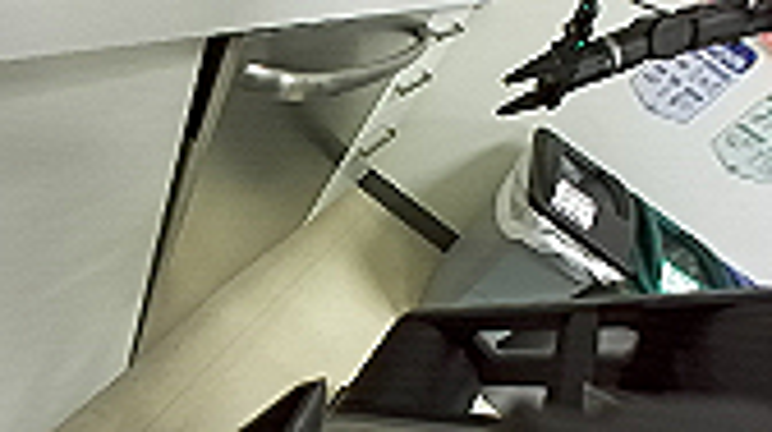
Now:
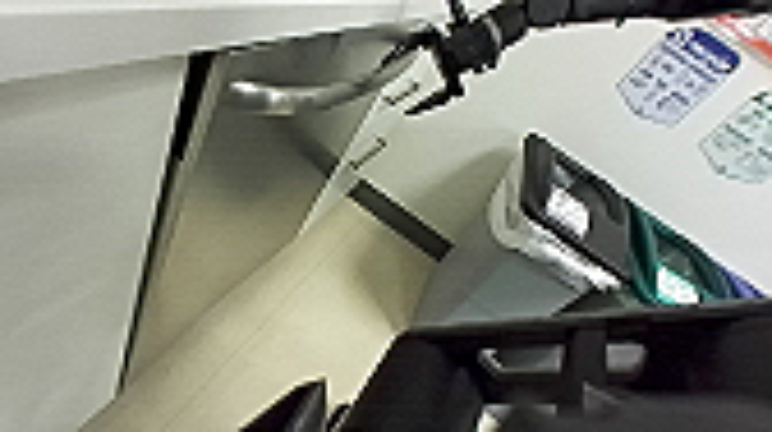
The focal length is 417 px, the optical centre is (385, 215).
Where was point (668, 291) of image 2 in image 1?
[671, 287]
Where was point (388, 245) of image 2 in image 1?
[395, 235]
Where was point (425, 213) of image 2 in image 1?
[432, 204]
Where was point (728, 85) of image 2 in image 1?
[744, 81]
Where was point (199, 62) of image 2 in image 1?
[213, 46]
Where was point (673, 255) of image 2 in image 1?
[679, 252]
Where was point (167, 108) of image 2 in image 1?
[181, 90]
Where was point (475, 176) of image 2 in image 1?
[484, 169]
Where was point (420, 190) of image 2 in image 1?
[428, 181]
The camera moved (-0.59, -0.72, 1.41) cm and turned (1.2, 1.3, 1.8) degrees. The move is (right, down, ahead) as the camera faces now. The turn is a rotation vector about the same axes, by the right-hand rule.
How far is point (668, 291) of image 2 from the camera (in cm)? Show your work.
In image 1: (671, 287)
Lens distortion: small
Corrected for the turn = (671, 287) rotated by (-1.2, -1.3, -1.8) degrees = (661, 286)
Parallax in x = 661 - 668 = -7 px, too small to triangulate
Depth ~ 91.4 cm
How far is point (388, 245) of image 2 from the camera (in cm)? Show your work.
In image 1: (395, 235)
Lens distortion: small
Corrected for the turn = (395, 235) rotated by (-1.2, -1.3, -1.8) degrees = (386, 244)
Parallax in x = 386 - 388 = -2 px, too small to triangulate
Depth ~ 166.5 cm
